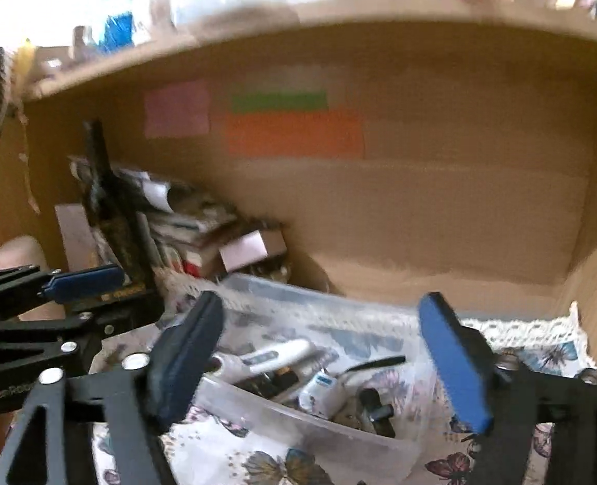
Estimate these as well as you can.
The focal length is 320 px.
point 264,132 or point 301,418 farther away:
point 264,132
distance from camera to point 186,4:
16 centimeters
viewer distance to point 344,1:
15 centimeters
